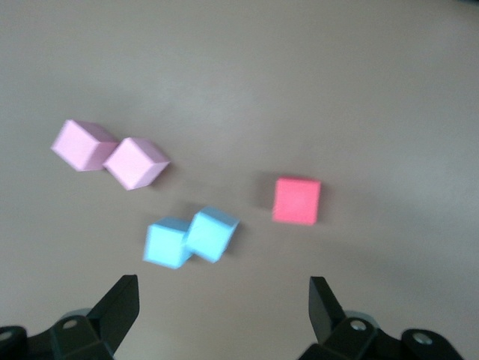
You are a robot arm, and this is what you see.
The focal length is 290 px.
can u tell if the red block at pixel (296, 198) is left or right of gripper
right
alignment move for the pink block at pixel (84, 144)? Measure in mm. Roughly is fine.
246 left and 98 up
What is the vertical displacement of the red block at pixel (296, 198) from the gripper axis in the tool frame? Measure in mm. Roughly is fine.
18 up
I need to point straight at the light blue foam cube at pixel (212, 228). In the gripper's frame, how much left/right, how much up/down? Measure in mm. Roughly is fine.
36 left and 33 down
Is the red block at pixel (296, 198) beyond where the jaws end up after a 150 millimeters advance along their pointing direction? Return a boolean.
True
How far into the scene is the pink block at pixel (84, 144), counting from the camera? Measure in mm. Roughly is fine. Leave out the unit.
468
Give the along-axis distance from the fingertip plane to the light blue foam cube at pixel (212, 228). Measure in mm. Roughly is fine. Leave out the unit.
285
